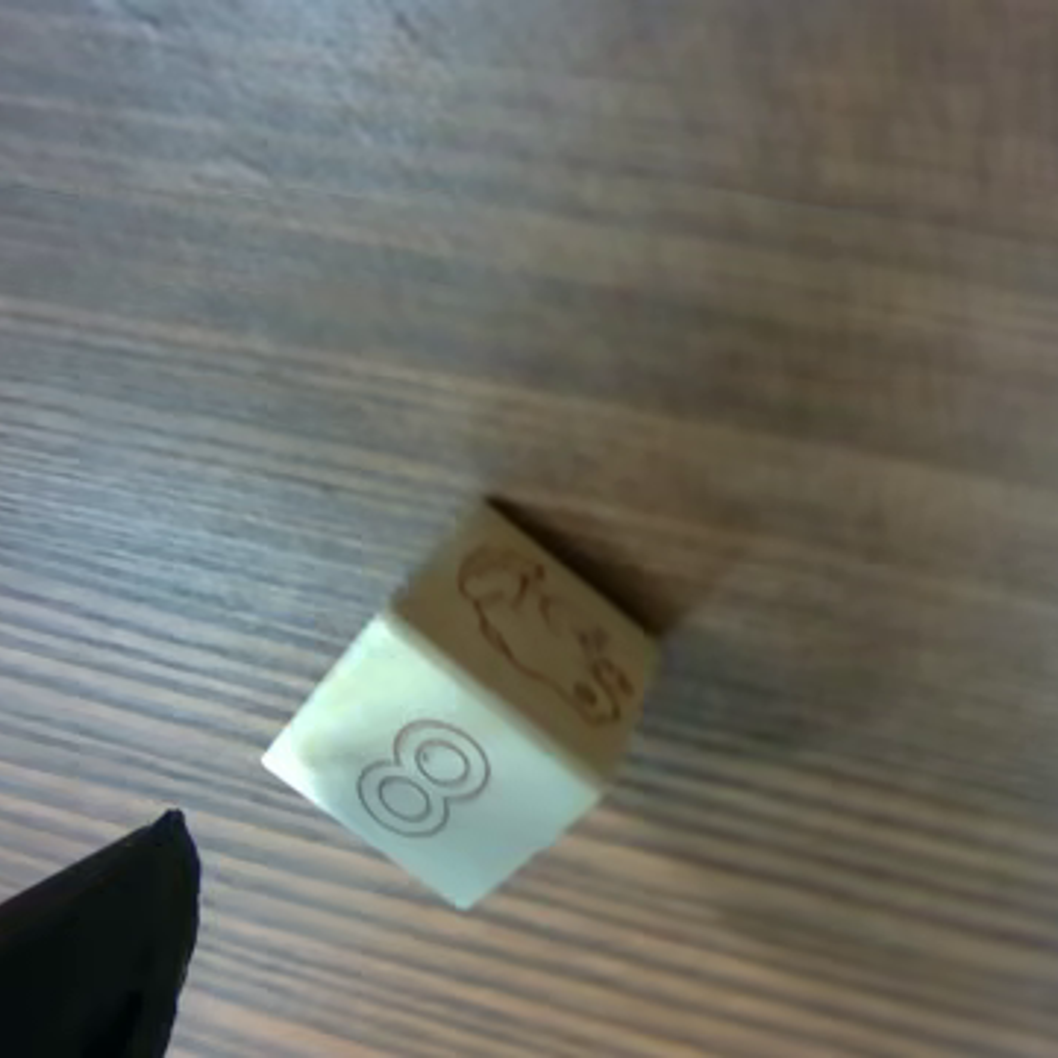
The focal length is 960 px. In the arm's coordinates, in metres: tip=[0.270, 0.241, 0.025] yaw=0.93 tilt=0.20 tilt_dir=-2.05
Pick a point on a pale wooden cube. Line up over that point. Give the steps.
Pale wooden cube: at (451, 745)
Spot straight below the gripper: (690, 669)
Gap right in the image ≈ -0.022 m
Gap up in the image ≈ 0.007 m (measured parallel to the ground, though from here the point appears below the landing spot)
Image right, in the arm's axes = (cos(yaw), sin(yaw)) = (cos(0.93), sin(0.93)) = (0.598, 0.802)
Image up, in the arm's axes = (-sin(yaw), cos(yaw)) = (-0.802, 0.598)
Move = gap right × image right + gap up × image up = -0.022 × (0.598, 0.802) + 0.007 × (-0.802, 0.598) = (-0.019, -0.013) m
Target = tip + move = (0.270, 0.241) + (-0.019, -0.013) = (0.251, 0.228) m
Length of the move = √((-0.019)² + (-0.013)²) = 0.023 m
Lined up to begin with (within 0.02 m)? 0.023 ≥ 0.02, so no
